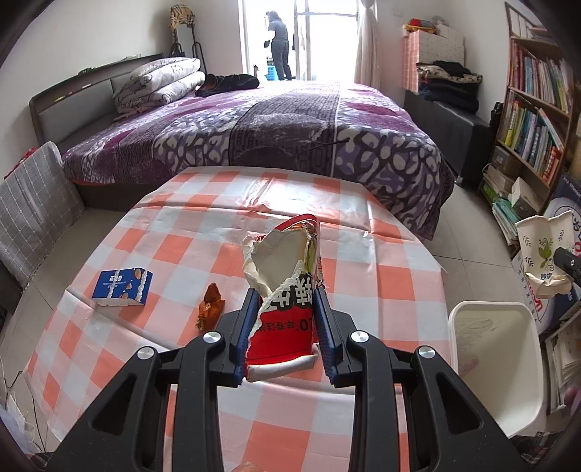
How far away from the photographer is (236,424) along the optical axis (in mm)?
160

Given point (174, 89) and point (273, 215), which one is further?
point (174, 89)

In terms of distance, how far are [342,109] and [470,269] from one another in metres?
0.686

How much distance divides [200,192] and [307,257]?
378mm

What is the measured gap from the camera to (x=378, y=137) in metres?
0.445

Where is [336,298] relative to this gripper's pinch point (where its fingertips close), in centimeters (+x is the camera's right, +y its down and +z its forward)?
(6.2, 3.6, 13.1)

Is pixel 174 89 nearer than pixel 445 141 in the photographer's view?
No

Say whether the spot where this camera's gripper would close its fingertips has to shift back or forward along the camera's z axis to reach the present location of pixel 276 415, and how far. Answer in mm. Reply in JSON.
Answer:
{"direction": "forward", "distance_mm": 38}

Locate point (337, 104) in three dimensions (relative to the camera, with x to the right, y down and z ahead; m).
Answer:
(0.176, -0.471, 0.660)

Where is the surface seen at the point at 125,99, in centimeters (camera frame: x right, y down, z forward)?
(-123.9, -108.7, 112.9)

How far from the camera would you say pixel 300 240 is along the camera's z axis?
116mm

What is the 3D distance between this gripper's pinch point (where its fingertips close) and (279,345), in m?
0.044

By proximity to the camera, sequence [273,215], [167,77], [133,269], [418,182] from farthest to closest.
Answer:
[167,77] > [418,182] > [273,215] > [133,269]

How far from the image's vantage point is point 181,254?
0.320 meters

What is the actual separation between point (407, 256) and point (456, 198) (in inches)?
35.72

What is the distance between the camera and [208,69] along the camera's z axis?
1.967m

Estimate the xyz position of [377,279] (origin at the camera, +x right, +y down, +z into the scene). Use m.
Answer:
(0.121, 0.052, 0.277)

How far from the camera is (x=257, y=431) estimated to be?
15.6cm

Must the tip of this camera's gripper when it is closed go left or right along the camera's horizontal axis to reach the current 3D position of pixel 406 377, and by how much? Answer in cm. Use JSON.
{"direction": "right", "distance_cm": 4.2}

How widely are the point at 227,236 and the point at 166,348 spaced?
190 mm

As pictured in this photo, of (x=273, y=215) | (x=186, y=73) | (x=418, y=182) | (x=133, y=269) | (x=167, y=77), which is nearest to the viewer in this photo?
(x=133, y=269)

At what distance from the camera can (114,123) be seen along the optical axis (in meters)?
1.146

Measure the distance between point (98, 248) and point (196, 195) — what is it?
0.796ft

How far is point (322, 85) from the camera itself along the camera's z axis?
1.171m

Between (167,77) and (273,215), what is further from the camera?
(167,77)

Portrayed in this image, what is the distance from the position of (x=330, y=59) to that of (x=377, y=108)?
1884 mm

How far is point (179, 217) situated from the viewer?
0.375 metres
